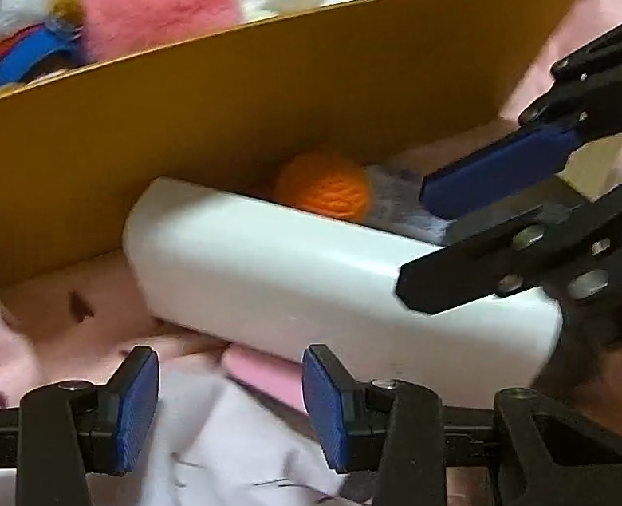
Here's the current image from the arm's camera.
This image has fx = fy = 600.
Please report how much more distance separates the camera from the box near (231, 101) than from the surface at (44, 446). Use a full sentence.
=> The box near (231, 101) is more remote from the camera than the surface at (44, 446) by 4.8 inches.
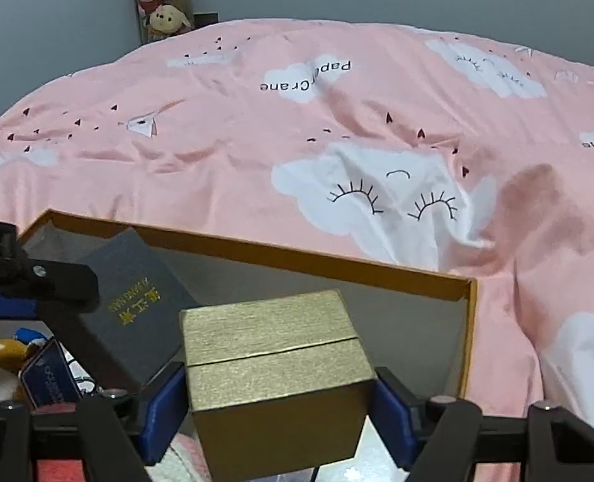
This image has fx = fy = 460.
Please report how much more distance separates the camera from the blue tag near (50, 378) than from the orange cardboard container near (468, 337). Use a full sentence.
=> The blue tag near (50, 378) is more remote from the camera than the orange cardboard container near (468, 337) by 1.4 inches.
